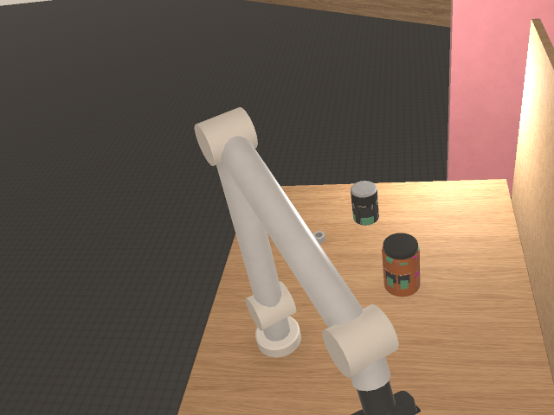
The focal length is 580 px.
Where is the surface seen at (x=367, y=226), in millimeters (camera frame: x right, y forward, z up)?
(257, 1657, -55)

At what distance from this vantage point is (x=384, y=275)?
142.6cm

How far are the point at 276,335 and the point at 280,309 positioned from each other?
0.086 metres

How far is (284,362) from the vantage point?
1.340 meters

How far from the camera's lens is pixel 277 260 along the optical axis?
1.609 metres

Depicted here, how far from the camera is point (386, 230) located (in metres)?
1.633

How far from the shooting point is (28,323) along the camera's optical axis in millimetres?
2439

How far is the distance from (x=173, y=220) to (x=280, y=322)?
1.610 metres

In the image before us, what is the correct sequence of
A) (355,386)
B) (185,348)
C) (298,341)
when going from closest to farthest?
(355,386) → (298,341) → (185,348)

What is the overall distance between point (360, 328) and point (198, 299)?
159.5 centimetres

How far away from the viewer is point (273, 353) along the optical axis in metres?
1.341

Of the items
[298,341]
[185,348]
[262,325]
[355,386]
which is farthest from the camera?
[185,348]

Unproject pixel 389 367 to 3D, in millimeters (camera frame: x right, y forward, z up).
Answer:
(249, 1283, -354)

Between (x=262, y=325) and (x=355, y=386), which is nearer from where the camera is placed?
(x=355, y=386)

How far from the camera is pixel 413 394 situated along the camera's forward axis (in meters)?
1.222

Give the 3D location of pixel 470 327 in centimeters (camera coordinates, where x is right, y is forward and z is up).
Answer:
(44.4, 133.1, -27.5)

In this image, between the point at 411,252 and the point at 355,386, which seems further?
the point at 411,252

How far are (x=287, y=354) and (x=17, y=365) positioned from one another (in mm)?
1404

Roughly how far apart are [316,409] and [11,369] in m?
1.516

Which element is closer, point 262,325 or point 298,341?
point 262,325

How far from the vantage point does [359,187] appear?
5.334ft

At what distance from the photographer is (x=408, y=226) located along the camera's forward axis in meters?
1.629

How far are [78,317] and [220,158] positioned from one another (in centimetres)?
165.3
